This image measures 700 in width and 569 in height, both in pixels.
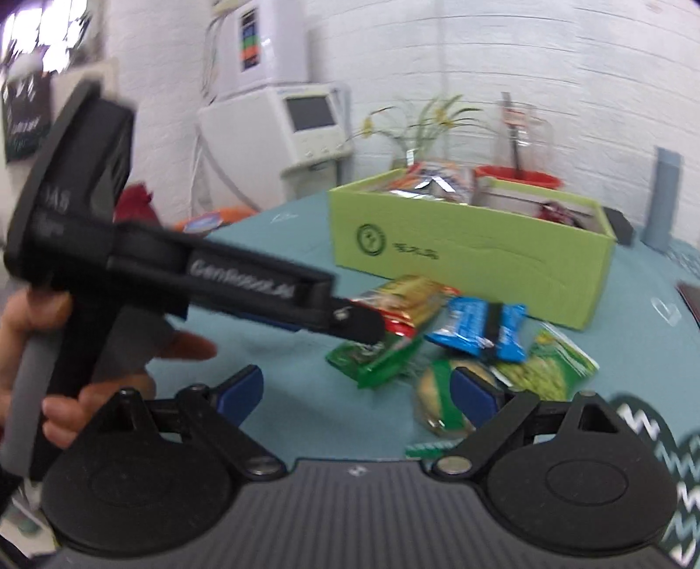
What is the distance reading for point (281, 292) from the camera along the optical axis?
115mm

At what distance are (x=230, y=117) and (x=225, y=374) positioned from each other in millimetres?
818

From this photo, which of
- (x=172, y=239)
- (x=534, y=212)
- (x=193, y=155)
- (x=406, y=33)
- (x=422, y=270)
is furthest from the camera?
(x=193, y=155)

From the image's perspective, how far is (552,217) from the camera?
27.5 centimetres

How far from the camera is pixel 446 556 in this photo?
0.034 meters

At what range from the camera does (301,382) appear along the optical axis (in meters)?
0.224

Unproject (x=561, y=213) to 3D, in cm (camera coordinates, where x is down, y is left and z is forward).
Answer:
(-7.7, -20.1, 27.5)

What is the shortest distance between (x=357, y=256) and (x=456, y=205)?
0.422ft

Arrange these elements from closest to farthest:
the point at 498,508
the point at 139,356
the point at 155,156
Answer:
1. the point at 498,508
2. the point at 139,356
3. the point at 155,156

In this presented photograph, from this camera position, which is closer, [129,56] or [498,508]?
[498,508]

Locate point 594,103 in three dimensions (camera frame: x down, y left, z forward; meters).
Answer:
(-0.390, -0.487, 0.464)

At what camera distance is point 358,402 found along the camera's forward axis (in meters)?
0.206

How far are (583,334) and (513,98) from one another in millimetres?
585

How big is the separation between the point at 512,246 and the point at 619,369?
142 mm

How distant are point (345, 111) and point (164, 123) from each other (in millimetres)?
625

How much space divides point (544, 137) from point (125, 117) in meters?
0.663

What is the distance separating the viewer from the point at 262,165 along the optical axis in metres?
0.787

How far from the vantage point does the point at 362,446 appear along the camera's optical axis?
0.176 metres

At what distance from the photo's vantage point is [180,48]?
29.99 inches

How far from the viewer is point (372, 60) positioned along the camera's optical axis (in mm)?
714

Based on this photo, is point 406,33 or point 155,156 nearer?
point 406,33

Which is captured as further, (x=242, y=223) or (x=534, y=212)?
(x=242, y=223)

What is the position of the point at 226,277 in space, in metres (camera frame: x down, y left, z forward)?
(-0.004, 0.045, 0.103)
